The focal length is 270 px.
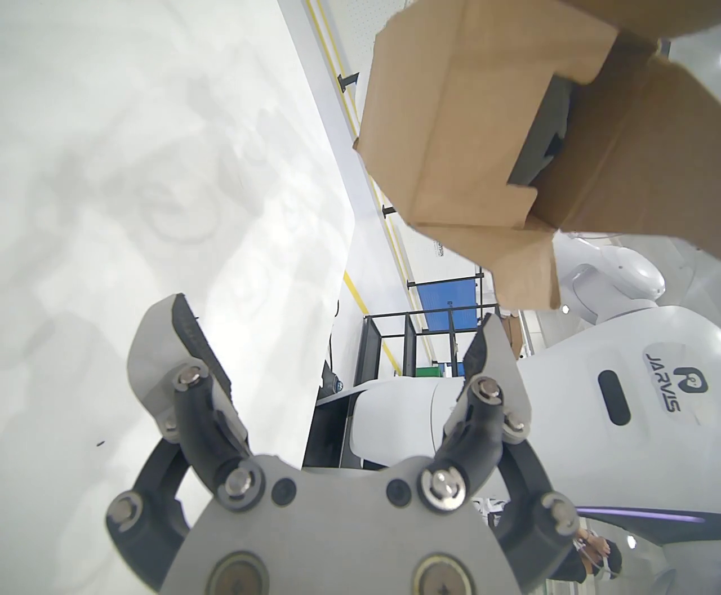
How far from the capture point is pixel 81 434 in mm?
152

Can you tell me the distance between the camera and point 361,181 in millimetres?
2869

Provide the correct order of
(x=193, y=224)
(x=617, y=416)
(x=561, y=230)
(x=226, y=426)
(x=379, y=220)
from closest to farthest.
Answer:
(x=226, y=426), (x=561, y=230), (x=193, y=224), (x=617, y=416), (x=379, y=220)

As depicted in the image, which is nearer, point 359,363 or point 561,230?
point 561,230

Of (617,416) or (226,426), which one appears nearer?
(226,426)

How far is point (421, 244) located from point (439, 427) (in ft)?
11.574

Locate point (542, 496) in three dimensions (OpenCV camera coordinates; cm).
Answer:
(5.4, 5.2, 6.8)

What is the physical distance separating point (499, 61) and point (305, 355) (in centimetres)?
38.9

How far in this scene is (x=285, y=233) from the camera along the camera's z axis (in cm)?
39.6

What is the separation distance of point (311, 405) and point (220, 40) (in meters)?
0.494

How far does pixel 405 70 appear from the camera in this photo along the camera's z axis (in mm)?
112

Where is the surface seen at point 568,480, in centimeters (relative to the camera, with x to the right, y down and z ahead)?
(28.8, 22.9, 32.3)

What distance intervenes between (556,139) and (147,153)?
0.278 m

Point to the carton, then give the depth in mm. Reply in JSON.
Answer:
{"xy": [451, 141], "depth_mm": 94}

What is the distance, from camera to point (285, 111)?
420mm

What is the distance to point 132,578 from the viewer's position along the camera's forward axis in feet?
0.525

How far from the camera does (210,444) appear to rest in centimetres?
7.0

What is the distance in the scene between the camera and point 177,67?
23.8 cm
